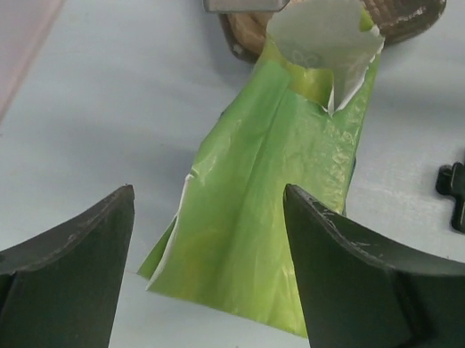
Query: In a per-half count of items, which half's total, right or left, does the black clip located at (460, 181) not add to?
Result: left
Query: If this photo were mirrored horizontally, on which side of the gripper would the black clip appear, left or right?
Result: left
